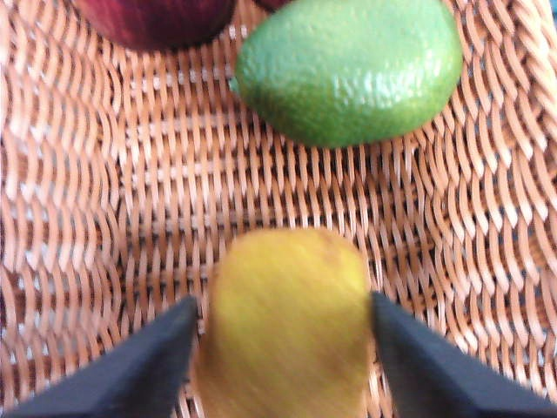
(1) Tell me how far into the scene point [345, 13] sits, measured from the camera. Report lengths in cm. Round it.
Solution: 13 centimetres from the camera.
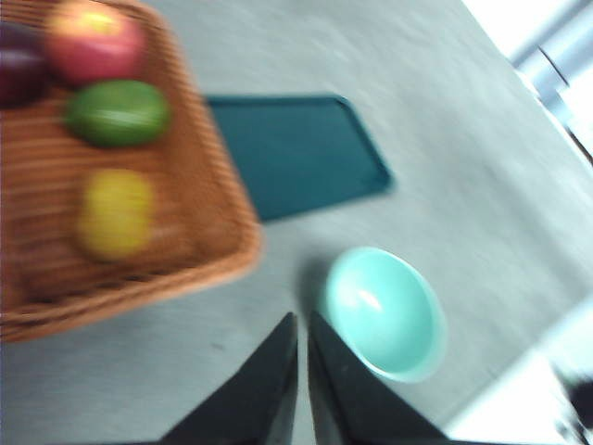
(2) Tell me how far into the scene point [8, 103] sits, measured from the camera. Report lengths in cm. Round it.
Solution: 33 centimetres from the camera.
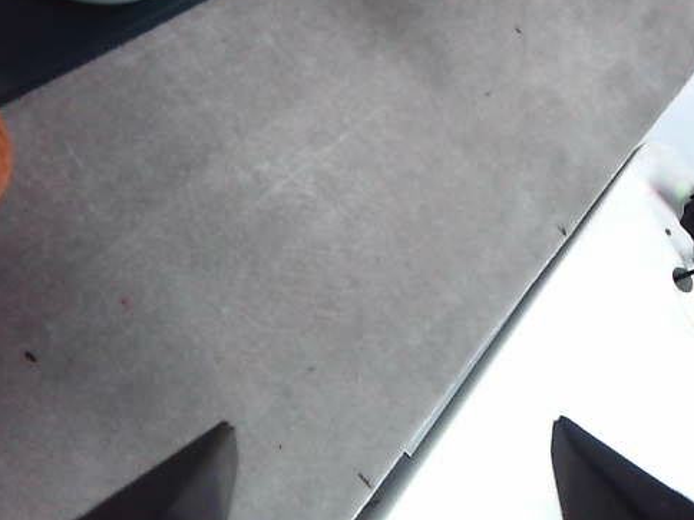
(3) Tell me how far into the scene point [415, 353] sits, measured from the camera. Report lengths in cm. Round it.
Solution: 35 centimetres from the camera.
